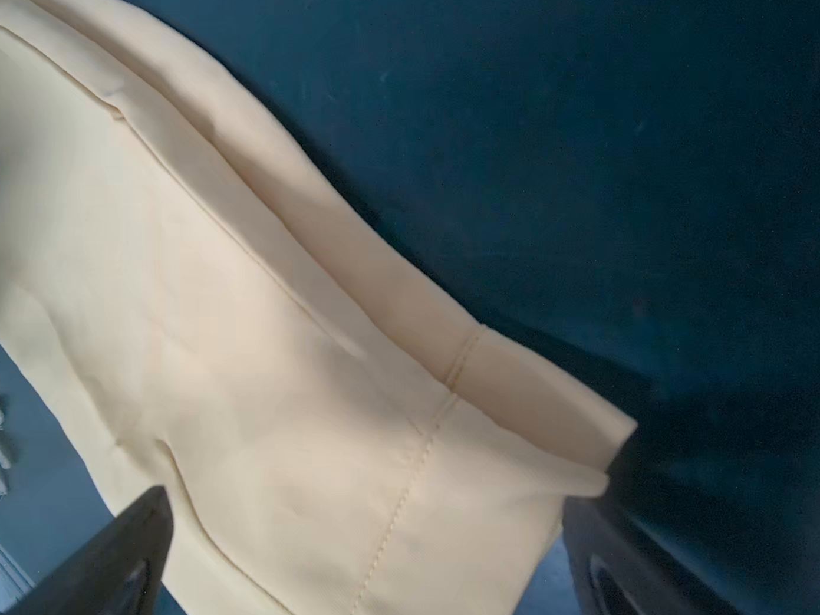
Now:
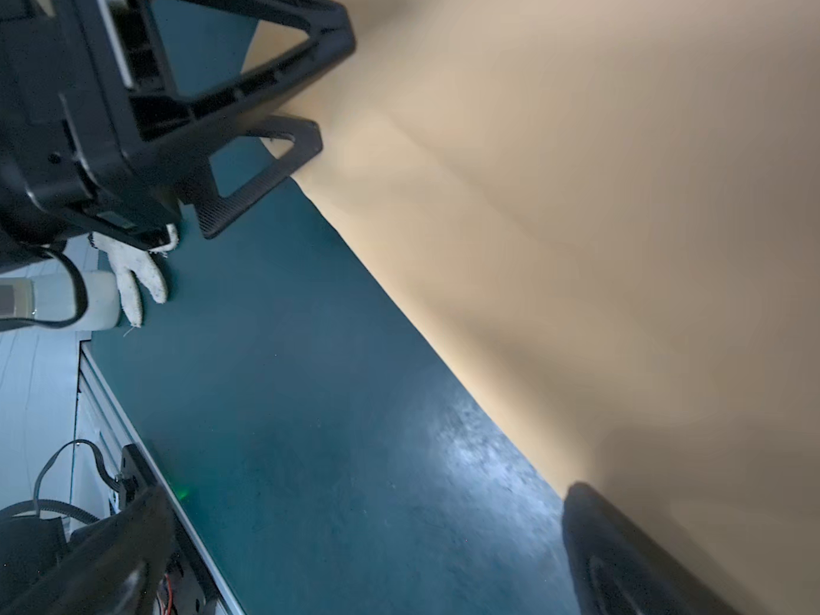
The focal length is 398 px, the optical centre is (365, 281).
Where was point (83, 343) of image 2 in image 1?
out of view
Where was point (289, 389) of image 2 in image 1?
[85, 497]
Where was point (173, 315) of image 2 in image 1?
[23, 473]
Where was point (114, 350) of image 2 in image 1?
[4, 523]
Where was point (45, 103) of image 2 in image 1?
out of view
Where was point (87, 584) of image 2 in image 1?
on the gripper
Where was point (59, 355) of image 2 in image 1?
out of view
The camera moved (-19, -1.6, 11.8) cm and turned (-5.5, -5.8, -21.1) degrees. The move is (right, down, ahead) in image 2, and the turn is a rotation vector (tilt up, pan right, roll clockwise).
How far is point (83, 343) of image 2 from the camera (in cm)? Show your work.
Match in image 1: out of view, so can't triangulate
Depth by eye ~ 57.5 cm
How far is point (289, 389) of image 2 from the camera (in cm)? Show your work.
Match in image 1: (85, 497)
Lens distortion: small, but non-square pixels can throw off triangulation
Depth by eye ~ 24.4 cm
